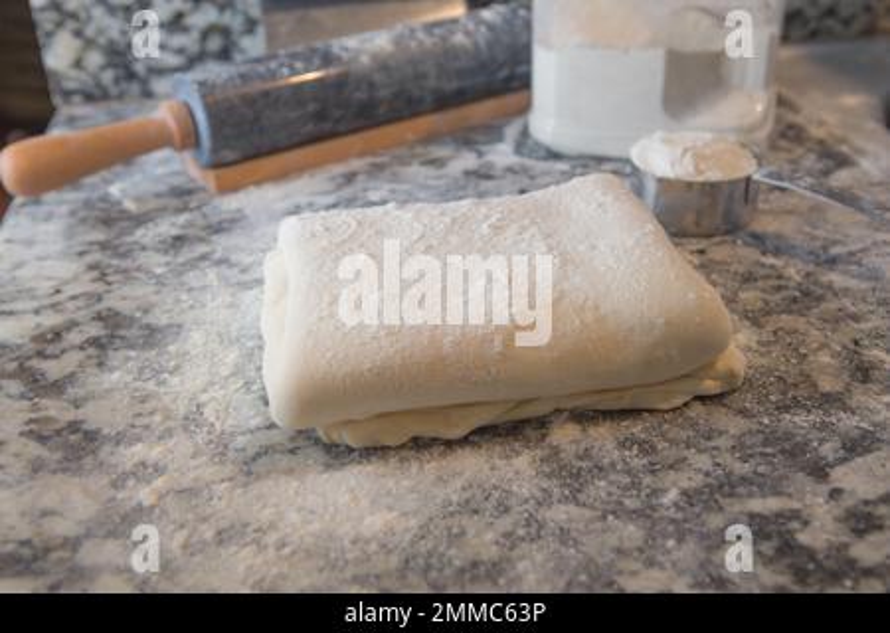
(1) Find the depth of the folded dough. Measure in millimetres. Tell me briefly.
Solution: Depth: 632 mm.
(2) Compared with the spot at (74,542), is the metal measuring scoop farther from the camera?
Solution: Yes.
(3) How far do you reckon the folded dough @ (483,364) is from the metal measuring scoop @ (728,198)? Measure in millimetres. Tell me briefly.
Solution: 227 mm or so.
(4) Tell me the distance from the viewpoint to the spot at (641,390). Measure in millimetres. Tell me briefly.
Solution: Around 654 mm.
(5) distance the spot at (273,541) and the spot at (641,390)
Measure in millimetres. Tell me briefly.
Solution: 181 mm
(6) Say the depth of the spot at (273,541). Measure in millimetres. Tell me briefly.
Solution: Maybe 595 mm.
(7) So how far away from us is the spot at (558,489) in this picture? Measure in millimetres. Answer in a sentence.
Solution: It's about 617 mm away.
